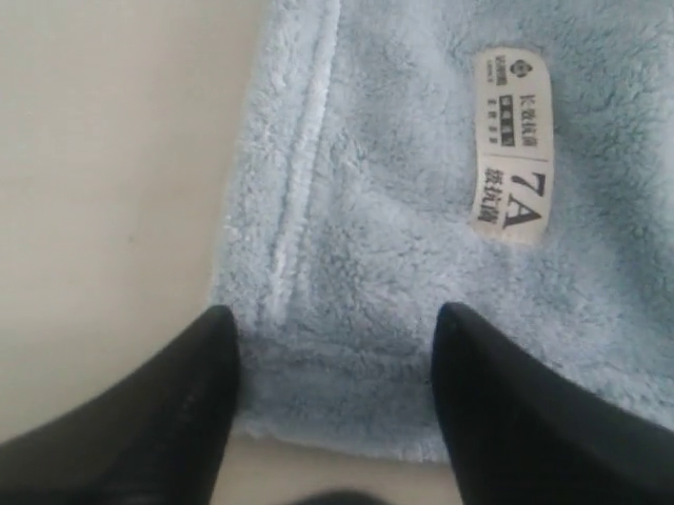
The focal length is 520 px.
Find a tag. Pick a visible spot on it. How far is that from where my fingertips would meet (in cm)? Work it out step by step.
Where the fingertips would meet: at (341, 366), depth ≈ 12.0 cm
Tag: at (511, 147), depth ≈ 14.2 cm
Ahead = object depth − fingertip depth = 14.2 − 12.0 = 2.2 cm
Right of the fingertips ≈ 4.6 cm
Down from the fingertips ≈ -5.4 cm
Distance = √(ahead² + right² + down²) = √(2.2² + 4.6² + (-5.4)²) = 7.4 cm
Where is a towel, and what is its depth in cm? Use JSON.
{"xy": [399, 263], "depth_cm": 13.0}
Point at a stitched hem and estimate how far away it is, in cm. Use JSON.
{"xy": [305, 158], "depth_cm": 13.8}
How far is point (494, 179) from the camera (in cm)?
13.9
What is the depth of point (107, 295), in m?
0.127
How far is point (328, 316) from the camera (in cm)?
12.5
